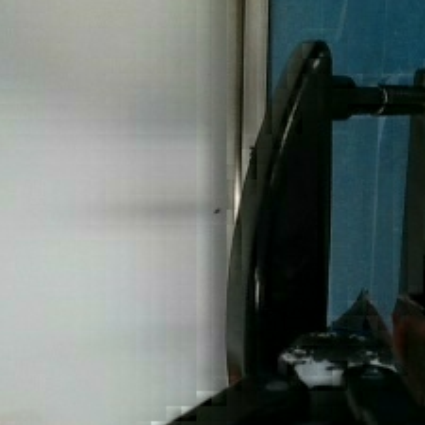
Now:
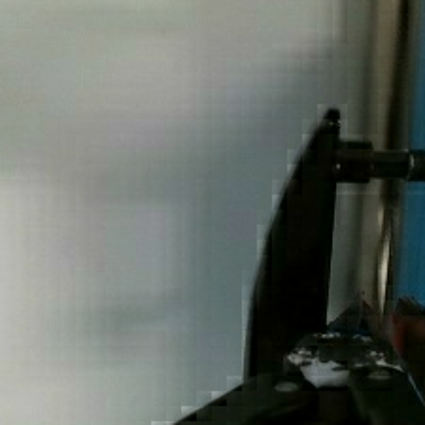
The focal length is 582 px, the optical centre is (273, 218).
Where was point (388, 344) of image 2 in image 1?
on the gripper
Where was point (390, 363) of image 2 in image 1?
on the gripper
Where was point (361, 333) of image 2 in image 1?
on the gripper
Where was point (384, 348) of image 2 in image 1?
on the gripper
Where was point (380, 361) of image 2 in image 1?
on the gripper
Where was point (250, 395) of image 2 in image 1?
on the gripper
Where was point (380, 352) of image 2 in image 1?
on the gripper
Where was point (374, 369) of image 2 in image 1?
on the gripper
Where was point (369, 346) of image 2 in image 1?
on the gripper
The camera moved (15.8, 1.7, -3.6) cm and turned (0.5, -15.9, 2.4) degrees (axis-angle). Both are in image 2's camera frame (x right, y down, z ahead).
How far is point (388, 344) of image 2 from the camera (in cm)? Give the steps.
Same point in image 1: it moves with the camera, so can't triangulate
Depth ≈ 13.2 cm
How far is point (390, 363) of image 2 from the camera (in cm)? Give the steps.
Same point in image 1: it moves with the camera, so can't triangulate
Depth ≈ 11.8 cm
